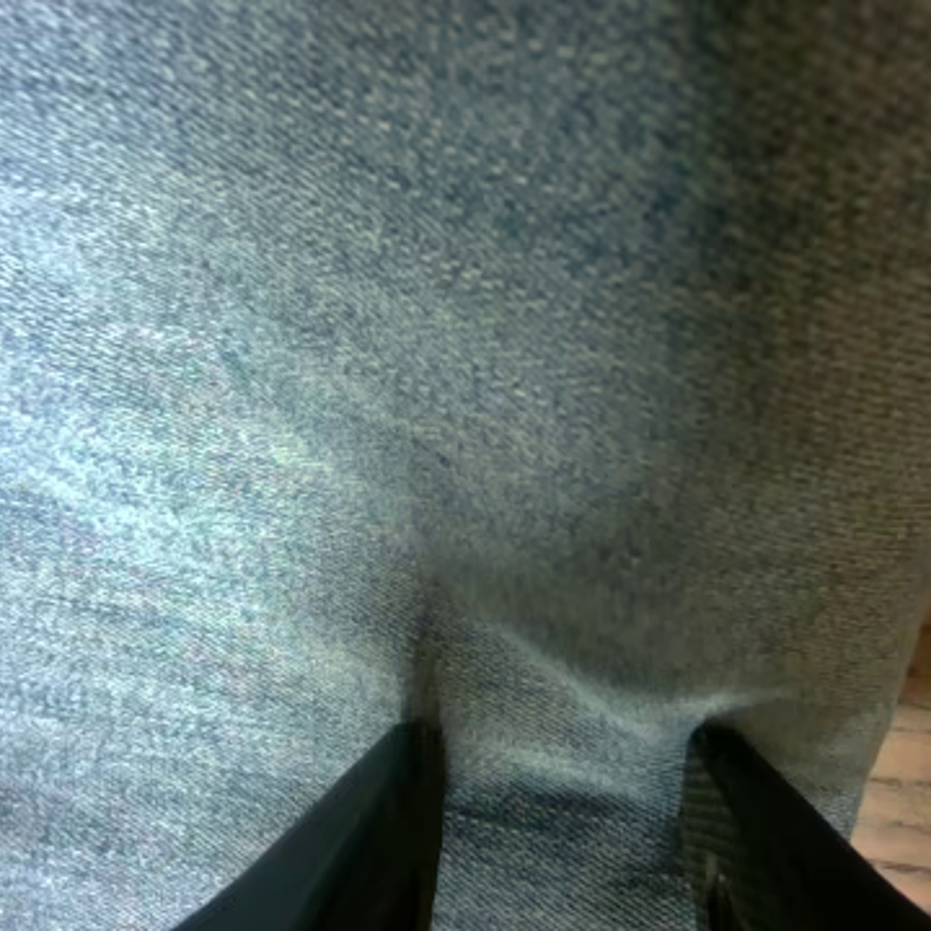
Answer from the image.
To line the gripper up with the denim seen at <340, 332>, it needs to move 2 cm to the left.
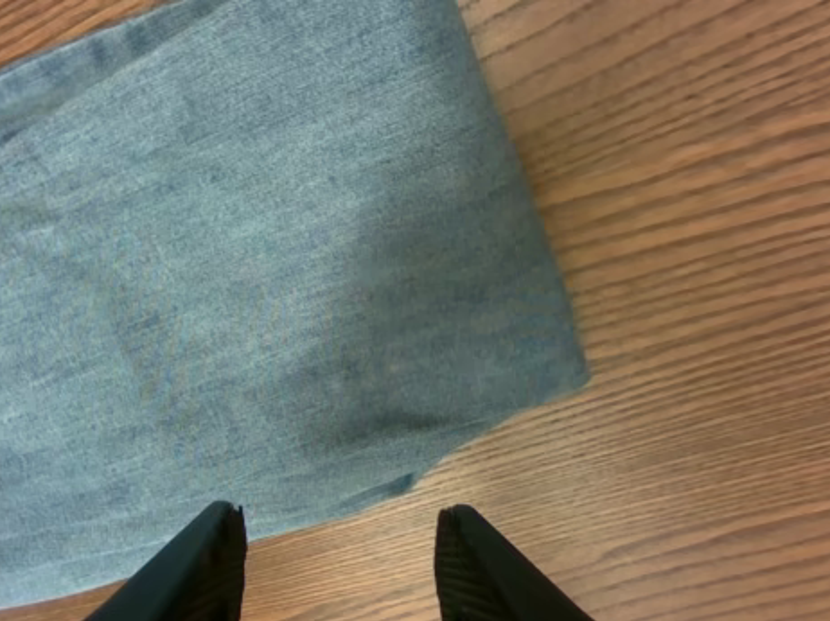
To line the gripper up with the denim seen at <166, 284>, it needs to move 7 cm to the left.
